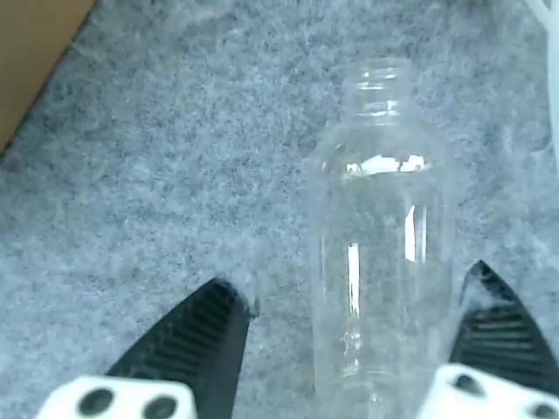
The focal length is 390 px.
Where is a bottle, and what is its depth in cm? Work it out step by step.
Position in the image: (381, 209)
Opposite edges: (310, 240), (452, 237)
Apparent size = √((452 - 310)² + (240 - 237)²) = 142 px
Actual size ≈ 5.0 cm
Depth = focal length · actual size / apparent size = 390 · 5.0 / 142 = 13.7 cm
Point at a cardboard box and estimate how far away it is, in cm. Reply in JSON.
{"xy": [37, 28], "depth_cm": 10.6}
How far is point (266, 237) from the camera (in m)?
0.145
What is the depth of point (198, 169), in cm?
14.0
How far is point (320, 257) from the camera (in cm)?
14.5
